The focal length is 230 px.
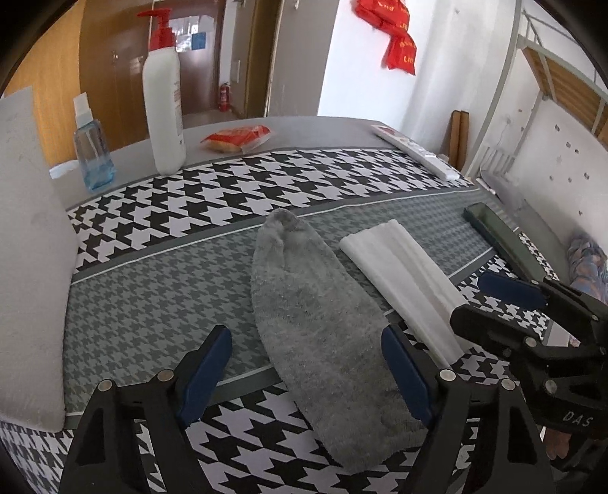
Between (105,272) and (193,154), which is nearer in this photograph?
(105,272)

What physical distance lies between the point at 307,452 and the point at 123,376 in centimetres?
11.0

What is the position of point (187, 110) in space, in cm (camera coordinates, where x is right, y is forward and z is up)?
(-176.9, 259.9, 229.1)

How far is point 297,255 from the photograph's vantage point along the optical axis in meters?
0.155

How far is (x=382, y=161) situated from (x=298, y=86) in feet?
4.349

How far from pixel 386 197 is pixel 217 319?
20.8 cm

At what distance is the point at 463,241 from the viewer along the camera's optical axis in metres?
0.214

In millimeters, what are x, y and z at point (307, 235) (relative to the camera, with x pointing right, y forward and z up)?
(1, 164, 21)

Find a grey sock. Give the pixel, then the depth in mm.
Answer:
[315,323], 130 mm

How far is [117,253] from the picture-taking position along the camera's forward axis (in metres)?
0.144

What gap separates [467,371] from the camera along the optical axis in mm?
122

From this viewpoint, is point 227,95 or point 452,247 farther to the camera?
point 227,95

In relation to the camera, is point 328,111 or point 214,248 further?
point 328,111

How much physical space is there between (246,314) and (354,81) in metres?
1.431

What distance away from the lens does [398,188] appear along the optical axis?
259 mm

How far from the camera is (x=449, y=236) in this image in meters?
0.214

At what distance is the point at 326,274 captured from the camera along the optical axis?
152 mm

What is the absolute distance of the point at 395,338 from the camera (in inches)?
3.92
